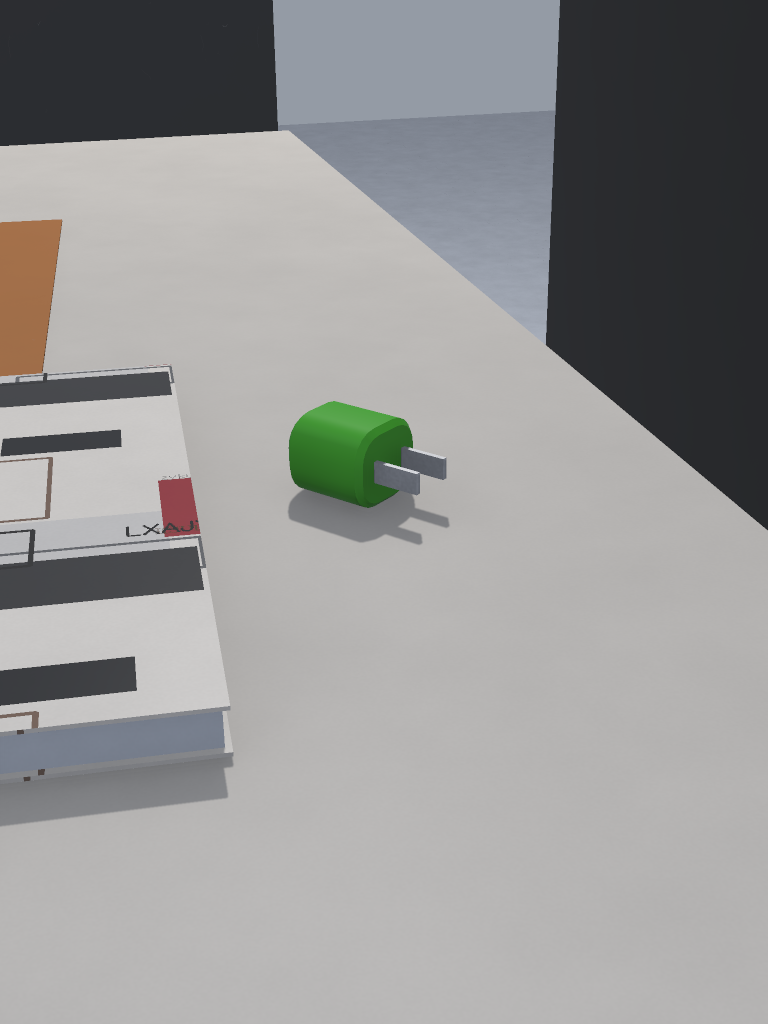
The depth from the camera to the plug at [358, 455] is 14.8 inches.
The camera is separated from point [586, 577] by 13.8 inches.
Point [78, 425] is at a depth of 16.3 inches.
